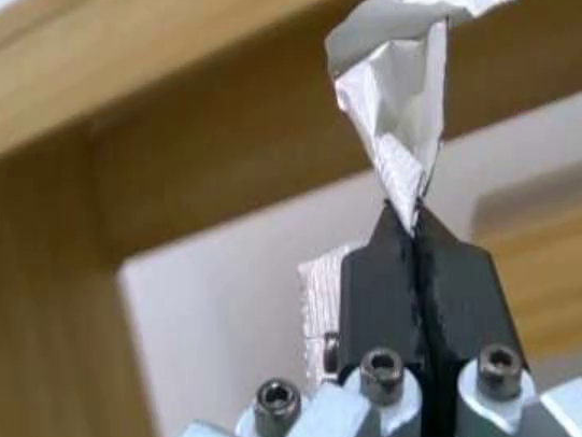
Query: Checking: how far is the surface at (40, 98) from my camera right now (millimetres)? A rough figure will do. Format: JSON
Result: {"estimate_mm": 240}
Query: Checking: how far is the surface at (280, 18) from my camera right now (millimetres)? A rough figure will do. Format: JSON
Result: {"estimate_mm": 219}
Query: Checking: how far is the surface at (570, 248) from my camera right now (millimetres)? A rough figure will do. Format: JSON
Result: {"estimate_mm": 435}
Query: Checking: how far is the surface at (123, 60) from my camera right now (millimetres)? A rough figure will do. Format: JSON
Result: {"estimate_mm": 233}
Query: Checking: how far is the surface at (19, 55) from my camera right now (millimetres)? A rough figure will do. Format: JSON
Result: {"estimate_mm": 243}
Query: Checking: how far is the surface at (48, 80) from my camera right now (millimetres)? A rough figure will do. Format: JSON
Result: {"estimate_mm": 240}
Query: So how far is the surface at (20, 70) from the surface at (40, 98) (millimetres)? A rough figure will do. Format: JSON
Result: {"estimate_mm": 13}
